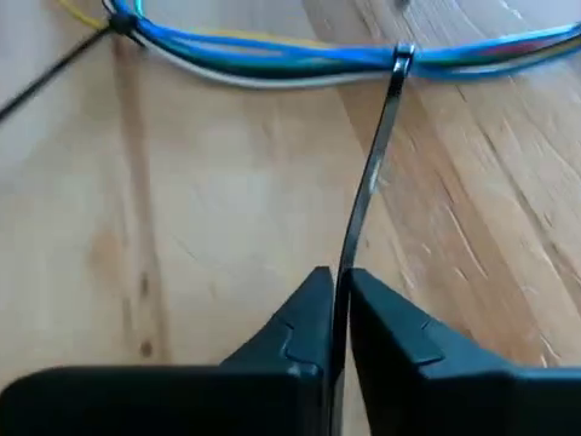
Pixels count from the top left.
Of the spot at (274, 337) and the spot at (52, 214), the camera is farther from the spot at (52, 214).
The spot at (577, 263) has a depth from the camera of 117 millimeters.
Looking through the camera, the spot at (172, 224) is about 139 millimeters away.
